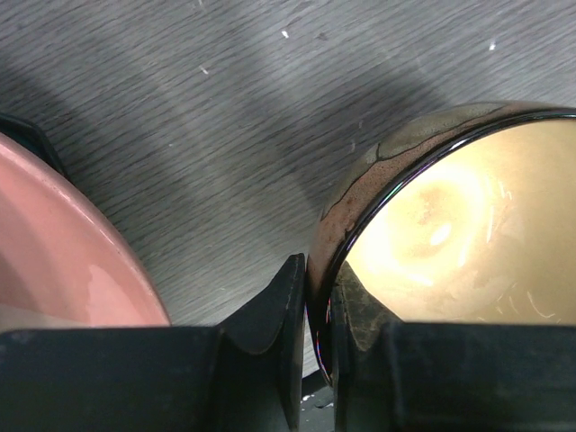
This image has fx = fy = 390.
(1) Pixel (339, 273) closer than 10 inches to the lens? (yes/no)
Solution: yes
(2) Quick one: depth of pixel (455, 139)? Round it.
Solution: 4 inches
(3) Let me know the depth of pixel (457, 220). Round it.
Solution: 7 inches
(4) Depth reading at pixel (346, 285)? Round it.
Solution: 4 inches
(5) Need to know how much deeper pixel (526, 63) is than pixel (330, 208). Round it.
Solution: 2 inches
